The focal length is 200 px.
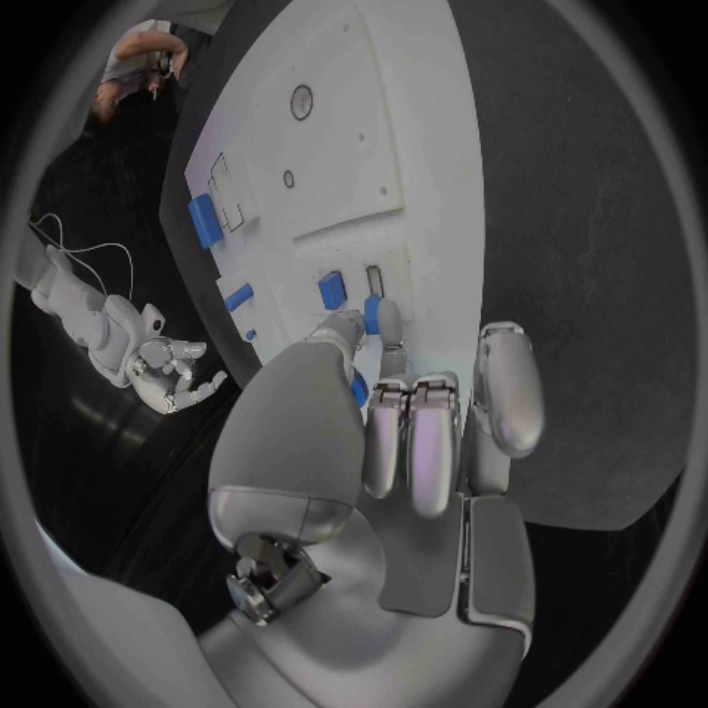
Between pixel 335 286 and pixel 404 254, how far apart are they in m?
0.059

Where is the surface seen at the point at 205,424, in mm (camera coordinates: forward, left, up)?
(834, 773, -279)

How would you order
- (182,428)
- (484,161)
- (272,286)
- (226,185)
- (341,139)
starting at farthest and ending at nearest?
(182,428) → (272,286) → (226,185) → (341,139) → (484,161)

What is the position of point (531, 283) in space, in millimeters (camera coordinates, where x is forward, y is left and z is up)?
(98, -113, 37)

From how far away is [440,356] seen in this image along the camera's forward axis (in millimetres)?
160

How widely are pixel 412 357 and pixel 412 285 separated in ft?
0.185

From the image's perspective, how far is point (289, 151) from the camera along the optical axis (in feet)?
0.389

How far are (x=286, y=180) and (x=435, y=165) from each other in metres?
0.115

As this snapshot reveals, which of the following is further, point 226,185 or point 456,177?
point 226,185

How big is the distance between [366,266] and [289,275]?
0.098 meters

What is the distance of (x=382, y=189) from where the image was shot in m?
0.108

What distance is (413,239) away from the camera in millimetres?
123

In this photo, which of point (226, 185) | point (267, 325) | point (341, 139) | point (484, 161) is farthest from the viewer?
point (267, 325)

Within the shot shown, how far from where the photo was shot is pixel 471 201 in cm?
9.2

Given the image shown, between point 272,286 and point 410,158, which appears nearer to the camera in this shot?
point 410,158

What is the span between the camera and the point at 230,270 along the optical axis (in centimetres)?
25.3

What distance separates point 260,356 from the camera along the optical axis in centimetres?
33.6

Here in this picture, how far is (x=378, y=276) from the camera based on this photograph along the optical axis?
14.3 cm

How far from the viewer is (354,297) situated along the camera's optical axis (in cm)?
16.5

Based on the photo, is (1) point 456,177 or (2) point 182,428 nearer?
(1) point 456,177

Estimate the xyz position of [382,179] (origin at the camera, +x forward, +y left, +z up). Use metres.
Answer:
(0.104, -0.016, 0.086)

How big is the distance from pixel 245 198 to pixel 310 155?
91mm
